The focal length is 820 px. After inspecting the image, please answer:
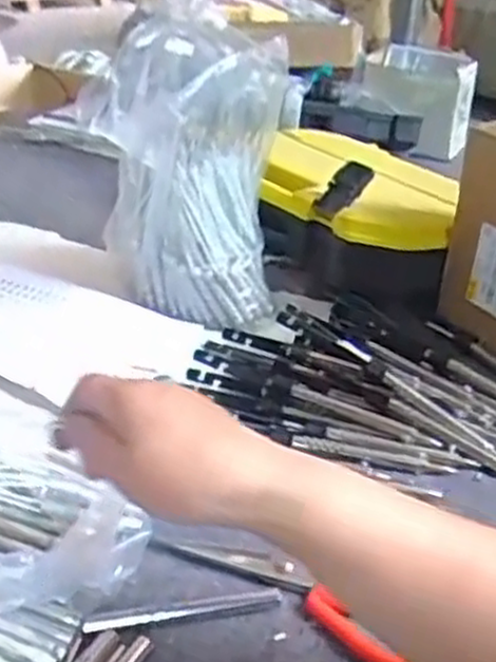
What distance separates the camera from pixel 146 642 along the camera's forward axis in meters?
0.437

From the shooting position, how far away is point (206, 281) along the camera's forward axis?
2.369ft

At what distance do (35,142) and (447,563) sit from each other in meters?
1.025

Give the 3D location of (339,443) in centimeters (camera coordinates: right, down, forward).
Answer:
(6.6, 8.2, 59.1)

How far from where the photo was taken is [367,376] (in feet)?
2.052

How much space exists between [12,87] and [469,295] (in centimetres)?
160.9

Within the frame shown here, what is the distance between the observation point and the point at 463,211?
0.697m

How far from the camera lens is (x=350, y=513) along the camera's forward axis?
356mm

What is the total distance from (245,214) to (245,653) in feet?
1.332

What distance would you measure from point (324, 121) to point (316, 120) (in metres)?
0.012

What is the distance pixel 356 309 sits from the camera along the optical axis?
2.330 ft

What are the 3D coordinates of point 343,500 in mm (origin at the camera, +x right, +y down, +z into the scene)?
(43, 76, 363)

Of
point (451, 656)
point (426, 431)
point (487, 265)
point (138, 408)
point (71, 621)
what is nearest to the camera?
point (451, 656)

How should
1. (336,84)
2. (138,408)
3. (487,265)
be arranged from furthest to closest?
1. (336,84)
2. (487,265)
3. (138,408)

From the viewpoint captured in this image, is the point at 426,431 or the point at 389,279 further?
the point at 389,279

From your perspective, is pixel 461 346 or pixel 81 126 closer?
pixel 461 346

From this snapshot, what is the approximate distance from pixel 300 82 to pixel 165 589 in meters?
0.780

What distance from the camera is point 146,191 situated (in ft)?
2.369

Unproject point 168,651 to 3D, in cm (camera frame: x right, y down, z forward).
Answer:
(-4.3, 17.5, 44.1)

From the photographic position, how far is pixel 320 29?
3.731ft

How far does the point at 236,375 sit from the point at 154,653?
248 mm

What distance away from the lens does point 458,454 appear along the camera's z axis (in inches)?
23.08

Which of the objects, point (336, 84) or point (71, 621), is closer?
point (71, 621)
